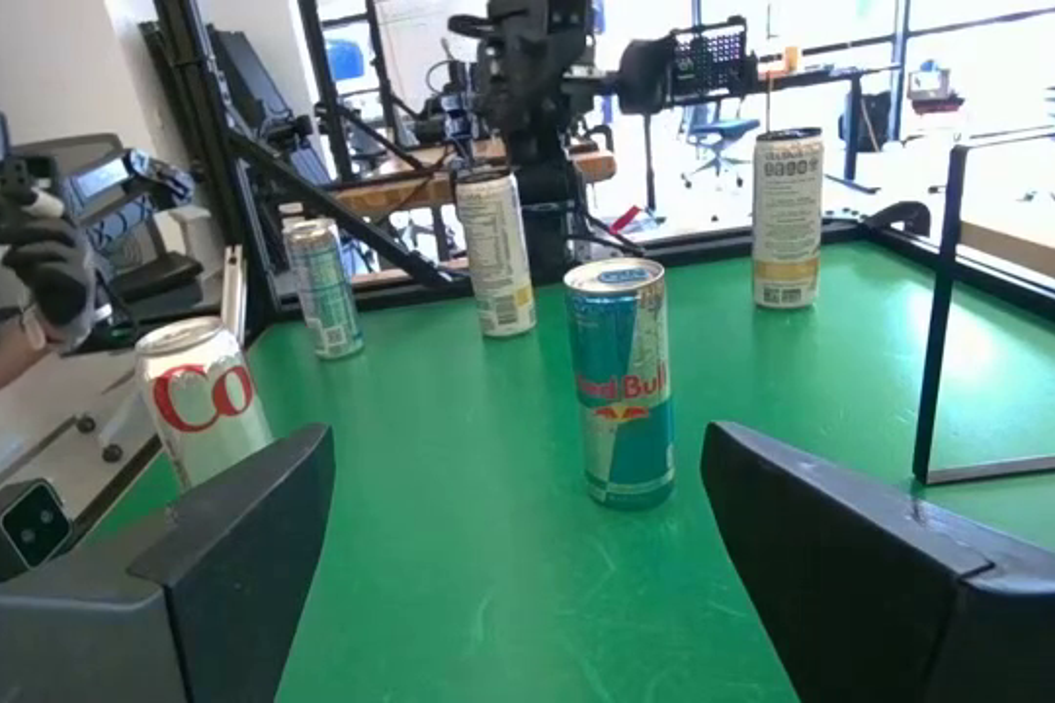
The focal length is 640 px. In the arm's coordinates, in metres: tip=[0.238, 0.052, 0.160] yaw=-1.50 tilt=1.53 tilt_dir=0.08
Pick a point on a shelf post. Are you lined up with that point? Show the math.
Shelf post: at (936, 315)
Going straight down, the gripper lands: below the image
Offset right in the image ≈ 0.206 m
Offset up in the image ≈ 0.197 m
Image right, in the arm's axes = (cos(yaw), sin(yaw)) = (cos(-1.50), sin(-1.50)) = (0.071, -0.997)
Image up, in the arm's axes = (-sin(yaw), cos(yaw)) = (0.997, 0.071)
Move = offset right · image right + offset up · image up = 0.206 · (0.071, -0.997) + 0.197 · (0.997, 0.071) = (0.211, -0.191) m
Target = tip + move = (0.238, 0.052) + (0.211, -0.191) = (0.449, -0.139) m
Length of the move = √(0.211² + (-0.191)²) = 0.285 m
Lined up (within 0.02 m)? 0.285 ≥ 0.02, so no
